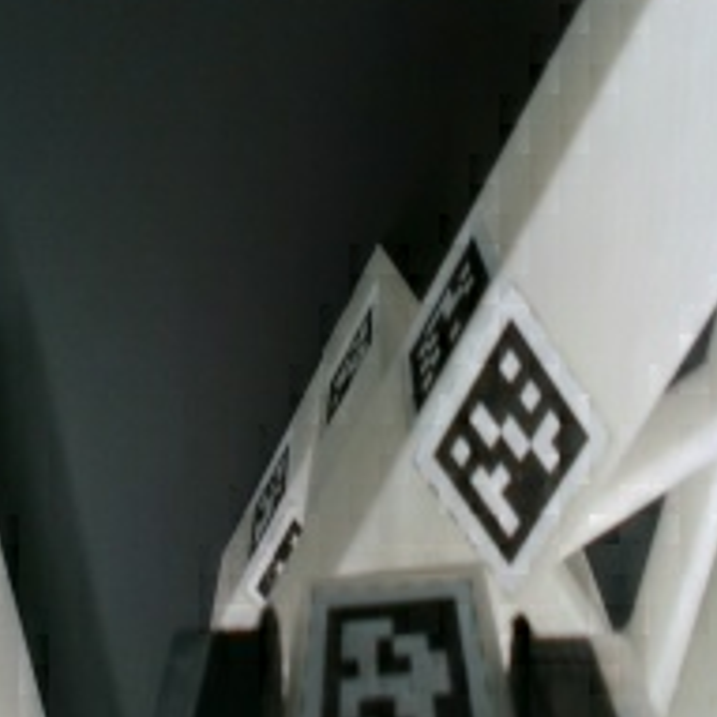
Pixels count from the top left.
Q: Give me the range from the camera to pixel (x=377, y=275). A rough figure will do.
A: Its depth is about 19 cm.
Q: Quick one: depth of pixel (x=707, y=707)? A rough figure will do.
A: Looks like 12 cm.
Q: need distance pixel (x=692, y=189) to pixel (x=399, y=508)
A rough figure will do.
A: Roughly 6 cm in a straight line.
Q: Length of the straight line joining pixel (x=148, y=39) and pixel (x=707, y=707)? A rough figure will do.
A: It's about 18 cm.
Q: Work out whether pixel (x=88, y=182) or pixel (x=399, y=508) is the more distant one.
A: pixel (x=88, y=182)
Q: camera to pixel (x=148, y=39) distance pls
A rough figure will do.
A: Roughly 19 cm from the viewpoint.
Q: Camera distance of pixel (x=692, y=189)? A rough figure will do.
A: Around 10 cm.
